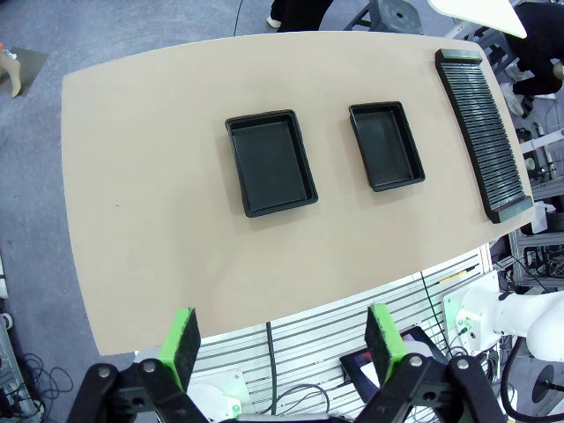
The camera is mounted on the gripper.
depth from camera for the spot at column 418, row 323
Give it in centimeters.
Approx. 79.0 centimeters

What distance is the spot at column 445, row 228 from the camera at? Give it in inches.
Approx. 26.7 inches

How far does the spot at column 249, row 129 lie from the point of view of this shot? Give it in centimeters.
Approx. 60.5 centimeters

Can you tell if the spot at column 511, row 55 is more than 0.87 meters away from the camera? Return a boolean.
True

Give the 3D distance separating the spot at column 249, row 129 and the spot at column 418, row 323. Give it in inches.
Approx. 26.4 inches

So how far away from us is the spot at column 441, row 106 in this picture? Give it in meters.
Approx. 0.714 meters

